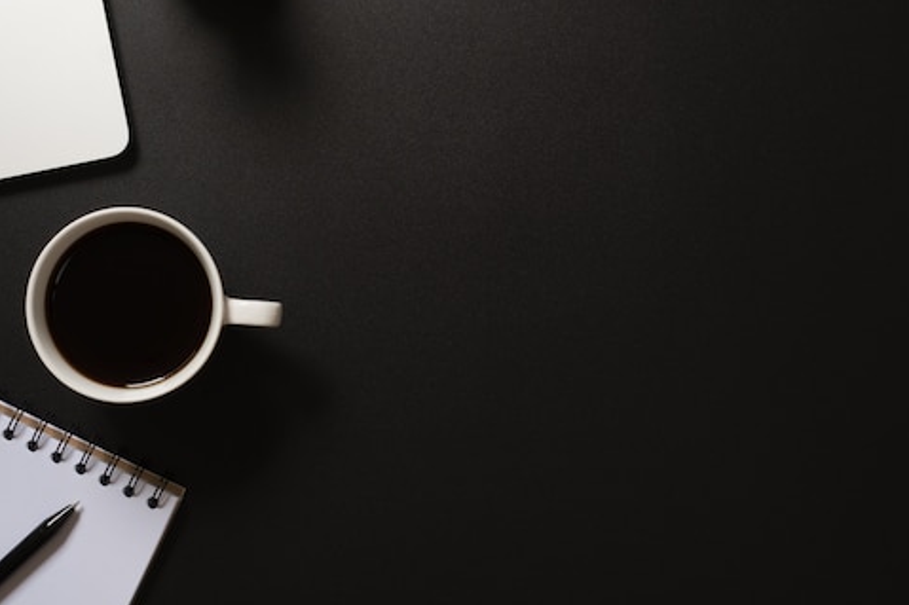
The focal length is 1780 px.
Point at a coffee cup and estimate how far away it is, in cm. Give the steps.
Location: (129, 306)
Edge pixels: (25, 302), (281, 311)
Size in the image = √((281 - 25)² + (311 - 302)²) = 256 px
Actual size ≈ 11.4 cm
Distance = focal length · actual size / size in the image = 1780 · 11.4 / 256 = 79.3 cm
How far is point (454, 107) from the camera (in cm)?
83.6
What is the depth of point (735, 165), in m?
0.846
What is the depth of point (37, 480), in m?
0.819
